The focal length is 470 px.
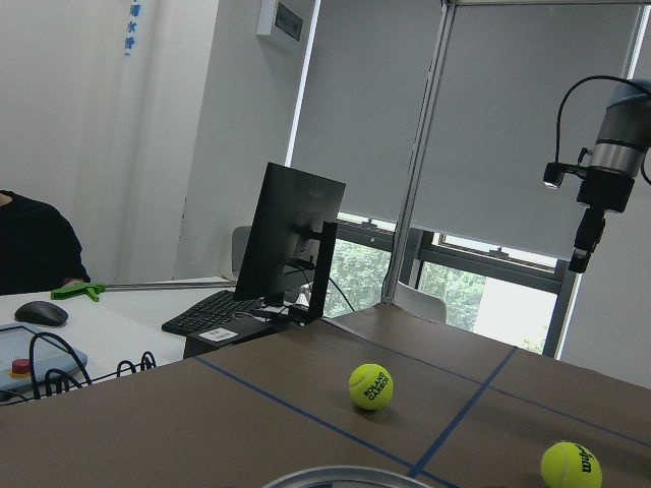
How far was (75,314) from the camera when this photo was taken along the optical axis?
1131mm

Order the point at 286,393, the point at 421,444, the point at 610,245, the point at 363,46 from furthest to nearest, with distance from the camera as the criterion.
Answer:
the point at 363,46 > the point at 610,245 > the point at 286,393 > the point at 421,444

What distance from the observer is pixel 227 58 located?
7.779 ft

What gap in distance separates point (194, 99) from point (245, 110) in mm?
340

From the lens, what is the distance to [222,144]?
2.465 meters

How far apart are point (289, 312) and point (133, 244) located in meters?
1.329

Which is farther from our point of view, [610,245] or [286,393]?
[610,245]

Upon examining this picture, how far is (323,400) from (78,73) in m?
2.416

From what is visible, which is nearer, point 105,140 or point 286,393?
point 286,393

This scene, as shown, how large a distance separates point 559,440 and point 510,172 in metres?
1.904

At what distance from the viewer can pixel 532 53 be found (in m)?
2.371

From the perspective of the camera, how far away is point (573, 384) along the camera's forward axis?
104.5 cm

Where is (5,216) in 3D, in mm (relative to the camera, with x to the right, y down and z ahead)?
(-930, -87, 1368)

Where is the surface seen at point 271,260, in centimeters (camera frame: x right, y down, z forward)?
(-13.1, 3.6, 113.3)

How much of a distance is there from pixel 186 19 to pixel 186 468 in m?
2.312

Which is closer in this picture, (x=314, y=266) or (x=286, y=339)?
(x=286, y=339)

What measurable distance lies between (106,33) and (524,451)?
265.5 cm

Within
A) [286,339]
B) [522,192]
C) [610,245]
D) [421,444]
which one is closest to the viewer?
[421,444]

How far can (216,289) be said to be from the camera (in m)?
1.628

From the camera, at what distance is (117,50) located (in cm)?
240.4

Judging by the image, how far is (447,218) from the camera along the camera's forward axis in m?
2.584

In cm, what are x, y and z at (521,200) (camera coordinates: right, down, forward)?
(99.9, -23.1, 241.1)

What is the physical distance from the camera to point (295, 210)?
46.65 inches
